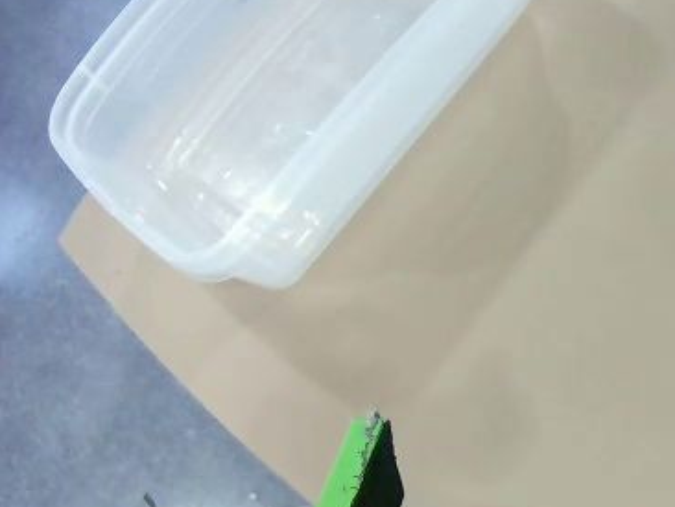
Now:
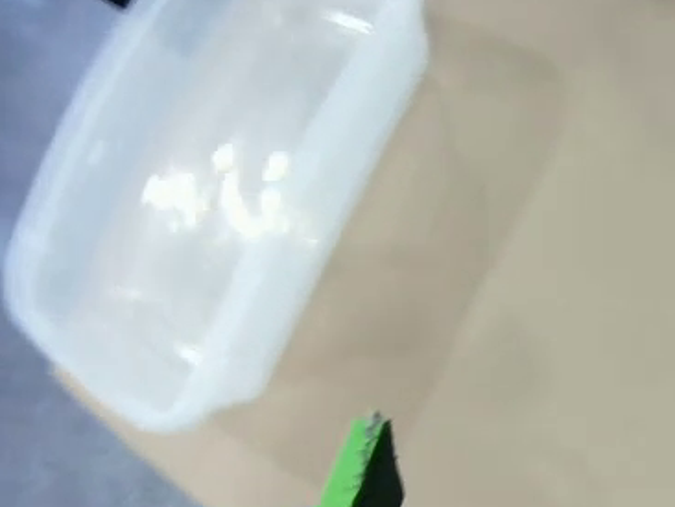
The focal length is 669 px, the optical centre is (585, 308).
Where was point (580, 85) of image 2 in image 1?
[671, 53]
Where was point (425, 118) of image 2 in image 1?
[516, 55]
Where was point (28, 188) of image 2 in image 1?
[45, 128]
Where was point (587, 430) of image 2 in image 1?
[639, 377]
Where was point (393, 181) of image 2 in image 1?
[475, 106]
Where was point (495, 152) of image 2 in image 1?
[582, 96]
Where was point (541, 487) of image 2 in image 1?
[581, 431]
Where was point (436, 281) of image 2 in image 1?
[504, 205]
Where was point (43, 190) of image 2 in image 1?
[115, 32]
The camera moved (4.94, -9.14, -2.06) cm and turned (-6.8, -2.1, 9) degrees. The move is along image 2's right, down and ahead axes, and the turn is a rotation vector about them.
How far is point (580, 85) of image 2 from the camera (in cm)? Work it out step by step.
Same point in image 1: (671, 53)
Lens distortion: too large to triangulate
Estimated depth ≈ 45.6 cm
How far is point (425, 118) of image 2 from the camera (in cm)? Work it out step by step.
Same point in image 1: (516, 55)
Lens distortion: too large to triangulate
Estimated depth ≈ 45.8 cm
